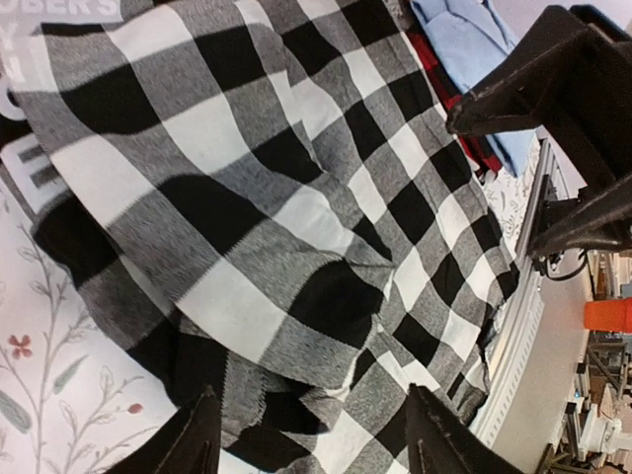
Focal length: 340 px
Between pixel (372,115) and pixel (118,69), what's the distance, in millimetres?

189mm

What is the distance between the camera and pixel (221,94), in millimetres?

I'd say 164mm.

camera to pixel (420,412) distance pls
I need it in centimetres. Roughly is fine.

I'd say 8cm.

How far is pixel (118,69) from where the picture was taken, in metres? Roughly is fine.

The camera is 0.13m from pixel (118,69).

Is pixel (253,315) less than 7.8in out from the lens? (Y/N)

Y.

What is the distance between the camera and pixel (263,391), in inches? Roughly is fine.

Around 5in.

